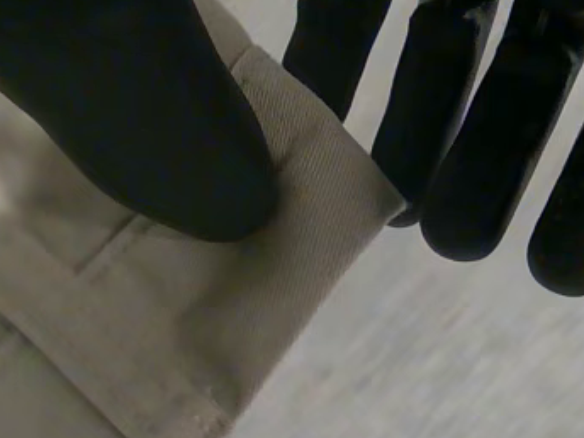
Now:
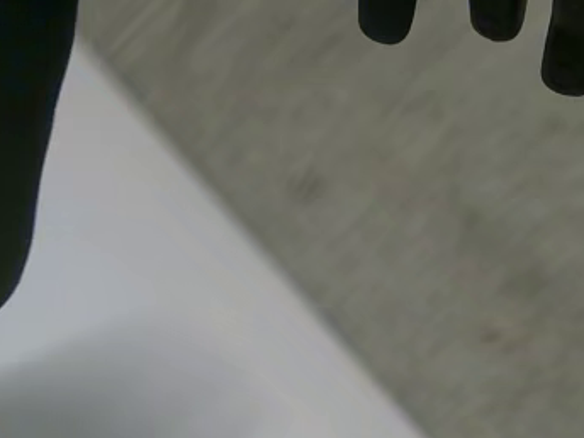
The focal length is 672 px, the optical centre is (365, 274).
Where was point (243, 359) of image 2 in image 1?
out of view
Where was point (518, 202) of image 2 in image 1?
out of view
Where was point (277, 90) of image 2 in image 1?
[323, 425]
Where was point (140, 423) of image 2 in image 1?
out of view
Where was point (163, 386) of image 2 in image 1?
out of view
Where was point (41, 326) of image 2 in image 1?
out of view
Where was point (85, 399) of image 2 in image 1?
out of view
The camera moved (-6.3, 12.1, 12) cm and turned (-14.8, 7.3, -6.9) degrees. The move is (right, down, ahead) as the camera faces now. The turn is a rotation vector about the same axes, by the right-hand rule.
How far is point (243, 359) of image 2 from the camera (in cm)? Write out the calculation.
Match in image 1: out of view, so can't triangulate
Estimated depth ~ 43.2 cm
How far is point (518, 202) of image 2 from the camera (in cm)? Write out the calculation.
Match in image 1: out of view, so can't triangulate
Estimated depth ~ 55.3 cm
